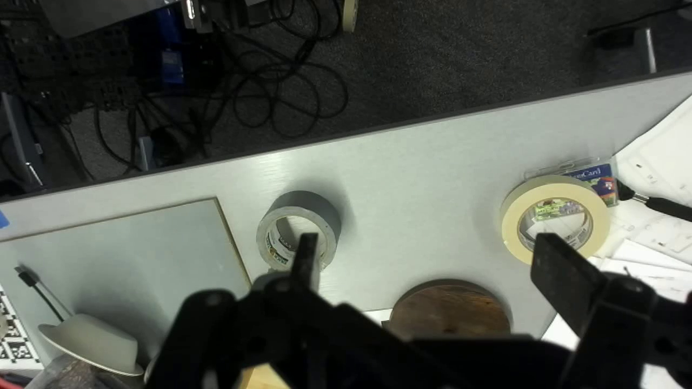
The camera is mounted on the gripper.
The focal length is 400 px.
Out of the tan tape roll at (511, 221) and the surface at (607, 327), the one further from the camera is the tan tape roll at (511, 221).
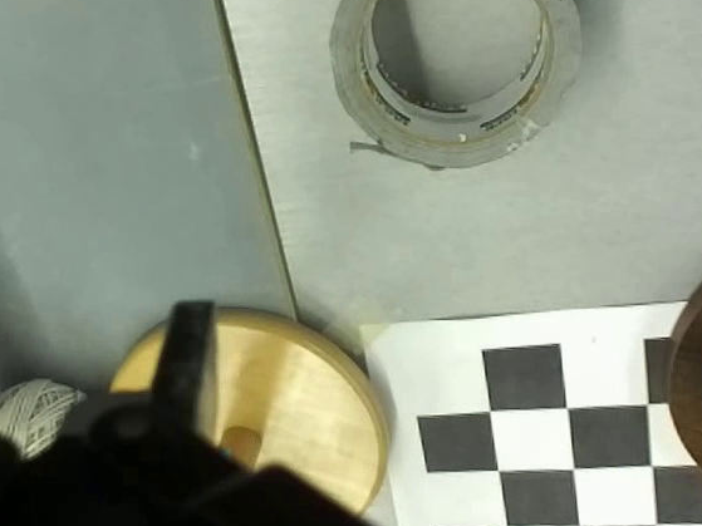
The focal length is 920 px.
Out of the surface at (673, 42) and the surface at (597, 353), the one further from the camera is the surface at (597, 353).
